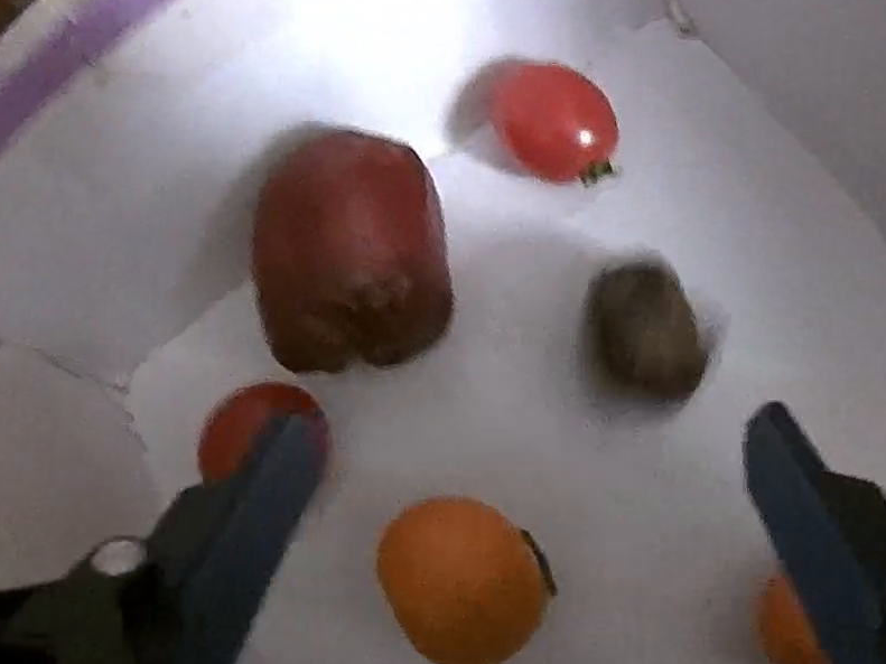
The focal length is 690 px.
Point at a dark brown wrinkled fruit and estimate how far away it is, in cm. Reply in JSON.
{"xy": [351, 237], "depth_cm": 15.3}
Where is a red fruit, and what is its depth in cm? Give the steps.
Position in the image: (549, 117)
Edges: (492, 120), (617, 124)
Size in pixels = sqrt((617 - 492)**2 + (124 - 120)**2) = 125 px
Real size ~ 3.6 cm
Depth = focal length * real size / size in pixels = 690 * 3.6 / 125 = 19.9 cm
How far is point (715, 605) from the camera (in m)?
0.16
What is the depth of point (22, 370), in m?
0.14
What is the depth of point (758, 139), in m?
0.21
